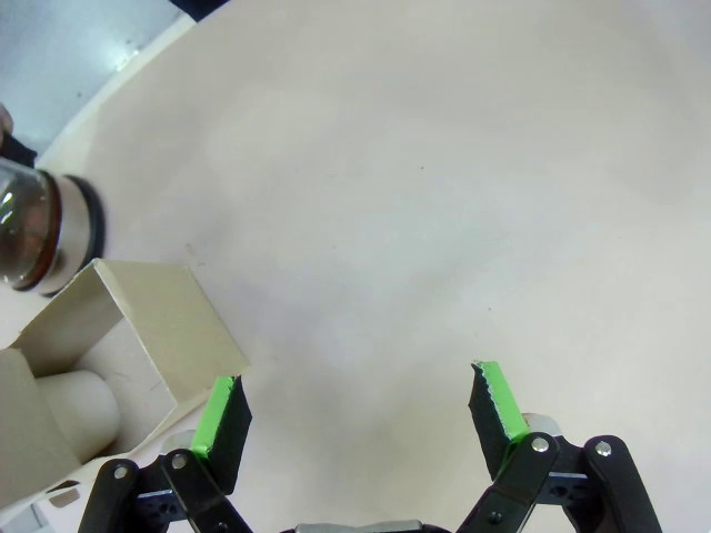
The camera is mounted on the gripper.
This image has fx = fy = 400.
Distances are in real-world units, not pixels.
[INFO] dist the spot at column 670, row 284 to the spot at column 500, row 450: 21 cm
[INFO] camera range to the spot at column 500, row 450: 10 cm
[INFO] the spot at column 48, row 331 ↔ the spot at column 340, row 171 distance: 21 cm
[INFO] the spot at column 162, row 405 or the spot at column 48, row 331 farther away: the spot at column 162, row 405
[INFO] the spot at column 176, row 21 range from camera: 131 cm
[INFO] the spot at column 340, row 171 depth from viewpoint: 25 cm
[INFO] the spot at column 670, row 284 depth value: 22 cm
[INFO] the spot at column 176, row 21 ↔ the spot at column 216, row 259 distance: 160 cm
